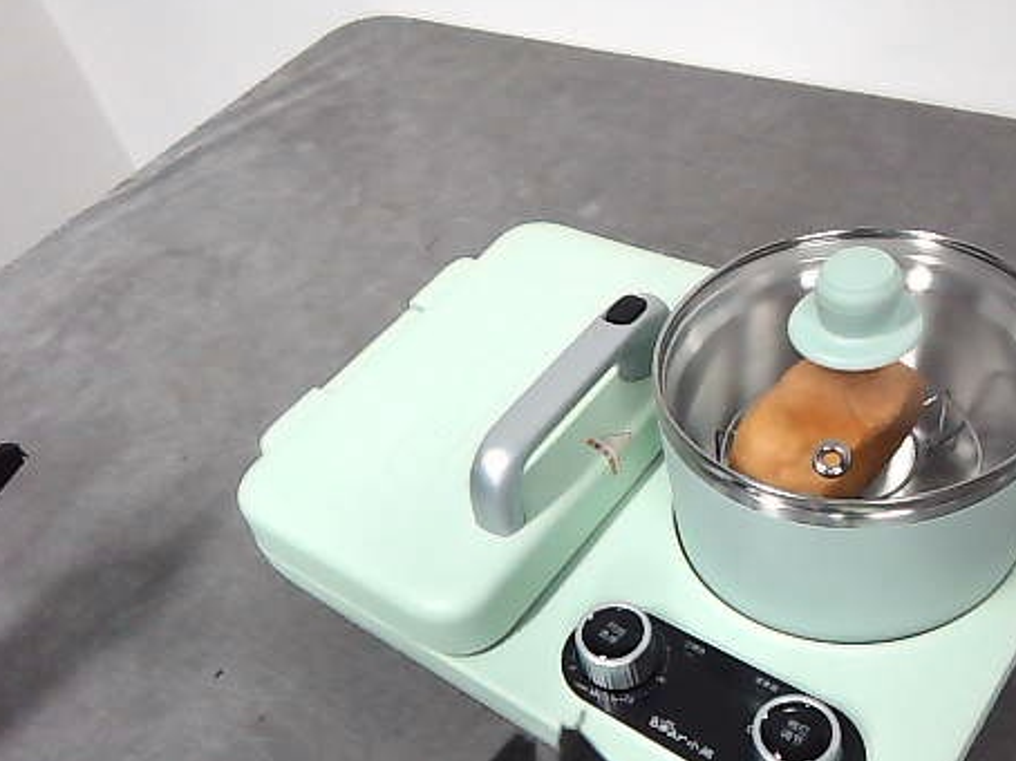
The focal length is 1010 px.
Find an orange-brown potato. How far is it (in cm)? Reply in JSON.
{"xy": [826, 428], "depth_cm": 38.9}
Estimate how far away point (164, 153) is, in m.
0.93
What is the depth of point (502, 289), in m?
0.56
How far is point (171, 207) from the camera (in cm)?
86.5
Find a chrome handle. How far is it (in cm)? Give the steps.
Pixel: (558, 408)
Edges: (475, 513), (656, 297)
Apparent span = sqrt((656 - 475)**2 + (513 - 297)**2) = 282 px
Actual span ~ 13.6 cm
Depth = focal length * actual span / apparent span = 1010 * 13.6 / 282 = 48.7 cm
